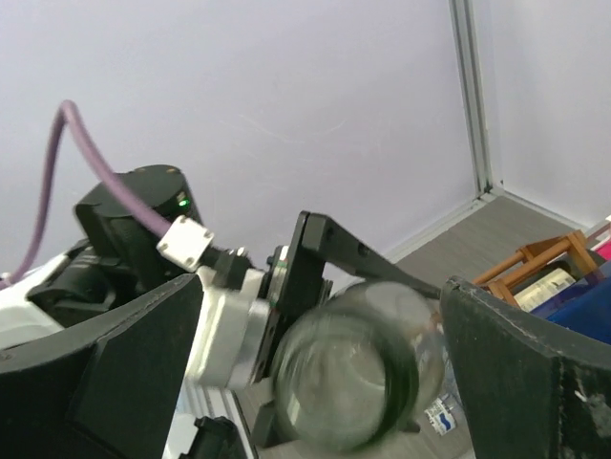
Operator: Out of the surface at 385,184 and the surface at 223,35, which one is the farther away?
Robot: The surface at 385,184
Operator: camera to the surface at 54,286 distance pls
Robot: Approx. 30.3 cm
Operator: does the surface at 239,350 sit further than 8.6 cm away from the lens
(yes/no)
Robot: Yes
